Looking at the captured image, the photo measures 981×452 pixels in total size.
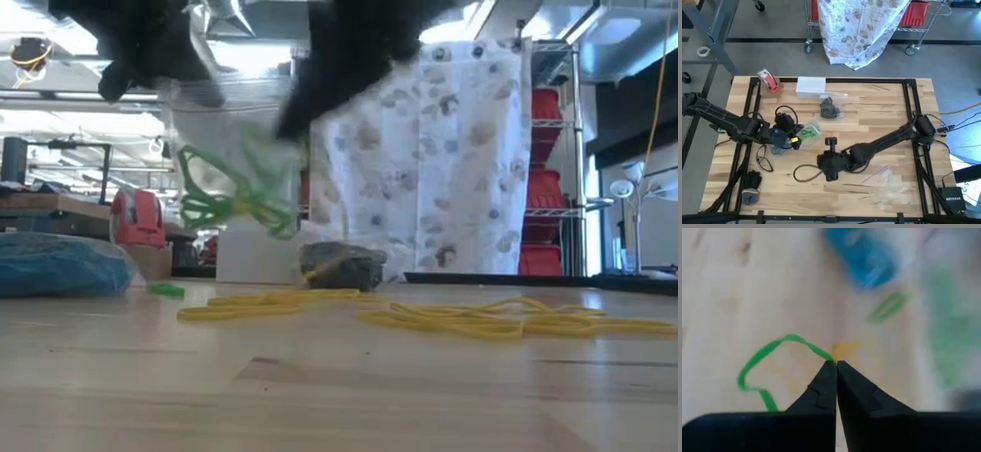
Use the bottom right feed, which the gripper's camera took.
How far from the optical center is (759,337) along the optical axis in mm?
208

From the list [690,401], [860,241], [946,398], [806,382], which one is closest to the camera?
[690,401]

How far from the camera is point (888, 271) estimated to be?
0.884 feet

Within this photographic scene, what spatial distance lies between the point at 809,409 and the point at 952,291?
385 mm

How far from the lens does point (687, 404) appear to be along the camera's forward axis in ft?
0.55

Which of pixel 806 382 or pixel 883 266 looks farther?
pixel 883 266

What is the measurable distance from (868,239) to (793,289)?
115 millimetres

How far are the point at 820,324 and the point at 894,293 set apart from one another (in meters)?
0.13

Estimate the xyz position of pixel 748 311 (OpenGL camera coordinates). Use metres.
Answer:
(-0.089, 0.031, -0.211)

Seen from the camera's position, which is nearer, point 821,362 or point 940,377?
point 821,362

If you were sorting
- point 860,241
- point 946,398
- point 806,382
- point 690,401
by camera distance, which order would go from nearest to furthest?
point 690,401 < point 806,382 < point 860,241 < point 946,398

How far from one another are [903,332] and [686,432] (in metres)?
0.29

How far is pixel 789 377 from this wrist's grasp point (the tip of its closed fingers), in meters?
0.11

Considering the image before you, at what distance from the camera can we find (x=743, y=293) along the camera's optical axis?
0.21m

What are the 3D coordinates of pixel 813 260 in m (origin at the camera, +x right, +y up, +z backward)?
(-0.024, 0.104, -0.262)

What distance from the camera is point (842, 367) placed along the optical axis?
0.319 ft

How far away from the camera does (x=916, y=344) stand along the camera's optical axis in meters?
0.29

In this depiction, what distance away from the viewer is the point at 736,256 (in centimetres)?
22.2

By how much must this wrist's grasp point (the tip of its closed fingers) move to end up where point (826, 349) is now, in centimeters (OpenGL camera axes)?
(-1.0, 0.7, -12.6)

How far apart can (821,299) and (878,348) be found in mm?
95

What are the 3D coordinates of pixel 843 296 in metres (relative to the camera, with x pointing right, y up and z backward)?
(0.015, 0.056, -0.266)

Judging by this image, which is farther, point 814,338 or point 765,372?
point 814,338

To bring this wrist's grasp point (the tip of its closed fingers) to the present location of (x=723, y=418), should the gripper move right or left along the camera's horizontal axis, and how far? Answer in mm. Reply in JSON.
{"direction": "left", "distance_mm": 23}

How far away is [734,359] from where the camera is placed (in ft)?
0.63

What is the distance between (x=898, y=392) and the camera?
0.851ft

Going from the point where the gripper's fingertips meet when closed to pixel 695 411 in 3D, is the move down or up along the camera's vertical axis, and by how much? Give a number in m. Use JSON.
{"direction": "down", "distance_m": 0.044}

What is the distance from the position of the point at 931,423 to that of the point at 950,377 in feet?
1.02
